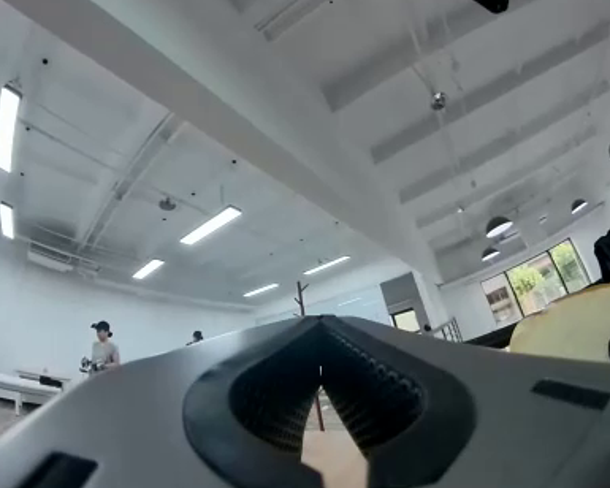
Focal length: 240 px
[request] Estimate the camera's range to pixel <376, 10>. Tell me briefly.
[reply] By my estimate, pixel <376, 10> is 1.59 metres from the camera.
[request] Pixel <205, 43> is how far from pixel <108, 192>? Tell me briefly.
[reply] Pixel <108, 192> and pixel <205, 43> sit about 3.30 metres from each other.
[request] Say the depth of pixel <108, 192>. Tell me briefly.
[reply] The range from the camera to pixel <108, 192> is 3.08 metres.
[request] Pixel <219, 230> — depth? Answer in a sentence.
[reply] The estimated depth of pixel <219, 230> from the camera is 4.90 metres.
